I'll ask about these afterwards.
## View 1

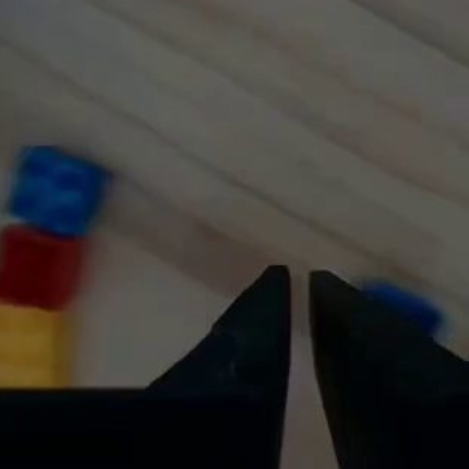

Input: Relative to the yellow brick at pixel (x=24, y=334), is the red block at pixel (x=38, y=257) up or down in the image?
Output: Up
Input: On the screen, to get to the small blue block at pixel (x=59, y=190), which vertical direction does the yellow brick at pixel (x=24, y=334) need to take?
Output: Up
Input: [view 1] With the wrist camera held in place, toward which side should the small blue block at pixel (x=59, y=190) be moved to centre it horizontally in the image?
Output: Right
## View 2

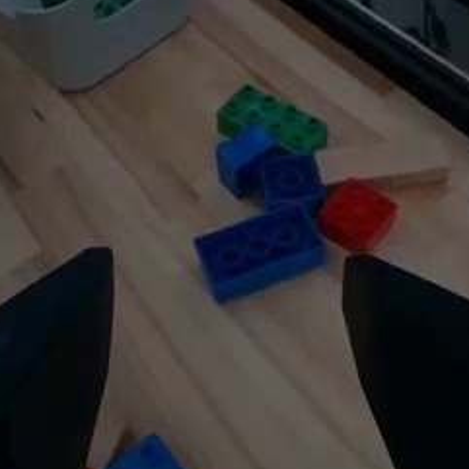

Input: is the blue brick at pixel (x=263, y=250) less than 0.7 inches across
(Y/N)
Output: N
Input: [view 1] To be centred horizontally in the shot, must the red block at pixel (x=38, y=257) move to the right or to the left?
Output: Right
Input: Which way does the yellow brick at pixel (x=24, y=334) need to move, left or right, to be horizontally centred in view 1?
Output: Right
